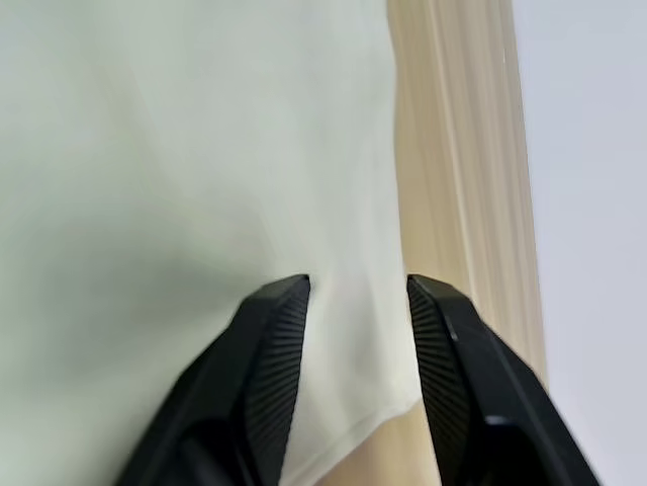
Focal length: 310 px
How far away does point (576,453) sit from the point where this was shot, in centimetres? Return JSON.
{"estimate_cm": 5.1}

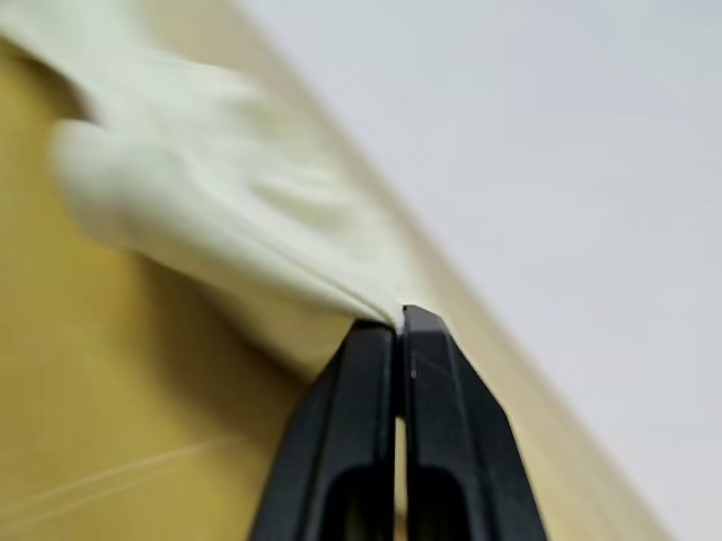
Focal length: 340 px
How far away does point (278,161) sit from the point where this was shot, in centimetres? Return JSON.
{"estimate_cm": 20.2}

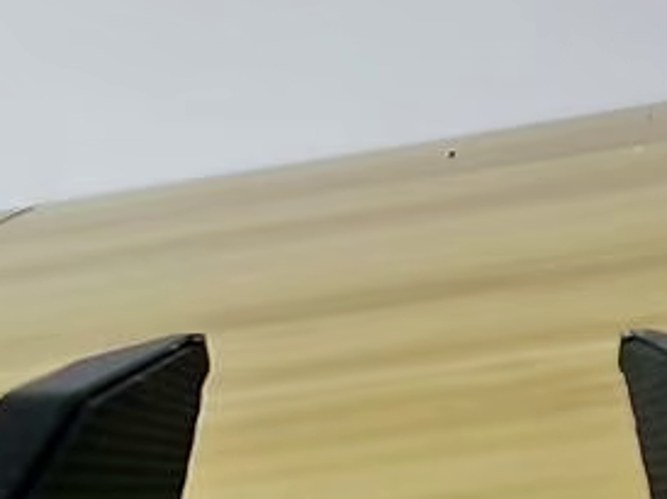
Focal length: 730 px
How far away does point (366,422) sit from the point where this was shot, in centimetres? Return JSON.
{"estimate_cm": 23.5}

